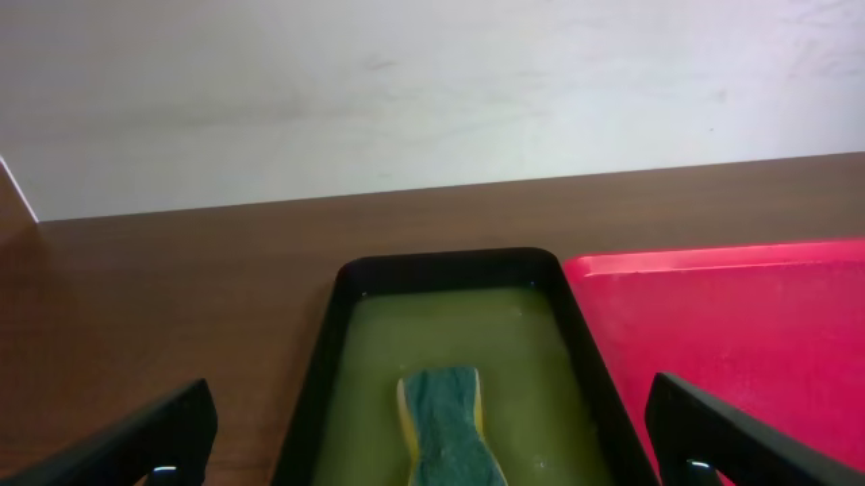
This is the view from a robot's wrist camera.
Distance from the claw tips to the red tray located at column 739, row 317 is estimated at 35.8 centimeters.
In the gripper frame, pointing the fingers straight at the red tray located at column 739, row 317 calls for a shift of 24.8 centimeters right and 13.6 centimeters down.
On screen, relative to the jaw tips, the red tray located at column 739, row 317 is higher.
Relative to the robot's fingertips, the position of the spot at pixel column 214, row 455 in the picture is lower.
